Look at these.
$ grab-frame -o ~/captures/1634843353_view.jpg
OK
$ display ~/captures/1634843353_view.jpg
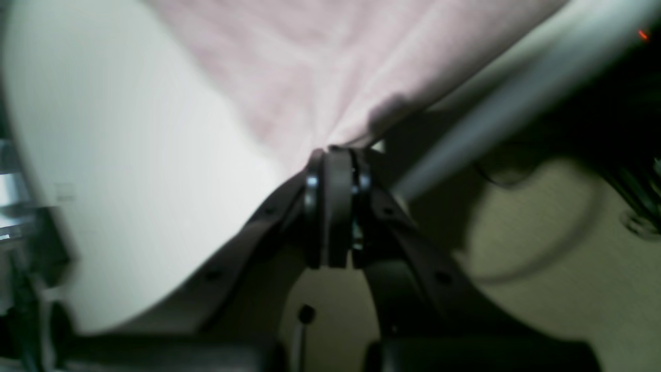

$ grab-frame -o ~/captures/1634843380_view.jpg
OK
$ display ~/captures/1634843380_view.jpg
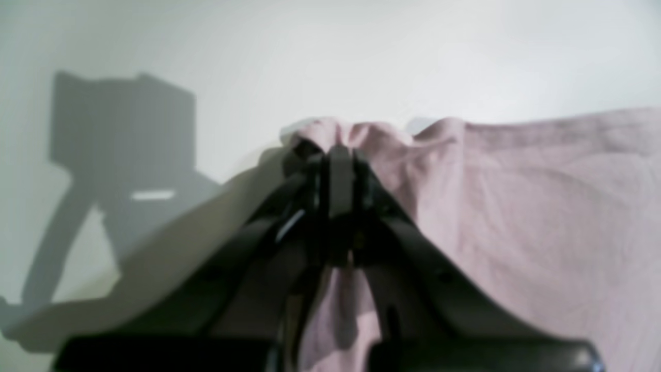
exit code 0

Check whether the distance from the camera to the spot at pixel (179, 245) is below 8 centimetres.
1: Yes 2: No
2

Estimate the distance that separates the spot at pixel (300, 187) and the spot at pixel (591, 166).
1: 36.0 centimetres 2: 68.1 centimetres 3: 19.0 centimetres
3

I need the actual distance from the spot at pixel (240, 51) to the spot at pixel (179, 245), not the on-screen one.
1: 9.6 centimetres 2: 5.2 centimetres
1

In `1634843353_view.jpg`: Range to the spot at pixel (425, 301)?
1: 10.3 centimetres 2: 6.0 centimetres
2

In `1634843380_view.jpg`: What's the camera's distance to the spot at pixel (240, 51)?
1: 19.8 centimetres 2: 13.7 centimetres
2

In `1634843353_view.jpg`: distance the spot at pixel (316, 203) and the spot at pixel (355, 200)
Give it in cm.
1.4 centimetres

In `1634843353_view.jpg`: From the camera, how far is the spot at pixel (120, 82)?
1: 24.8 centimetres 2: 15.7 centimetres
1

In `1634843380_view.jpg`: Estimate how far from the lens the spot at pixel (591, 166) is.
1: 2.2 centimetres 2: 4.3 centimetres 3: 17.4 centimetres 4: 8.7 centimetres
3

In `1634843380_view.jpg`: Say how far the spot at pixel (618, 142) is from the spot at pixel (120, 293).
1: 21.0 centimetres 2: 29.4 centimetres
2

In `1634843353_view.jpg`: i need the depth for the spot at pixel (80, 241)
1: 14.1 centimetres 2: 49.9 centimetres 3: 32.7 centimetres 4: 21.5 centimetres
3

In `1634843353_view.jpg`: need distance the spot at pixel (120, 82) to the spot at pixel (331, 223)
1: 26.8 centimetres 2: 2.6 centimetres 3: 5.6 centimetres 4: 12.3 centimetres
1

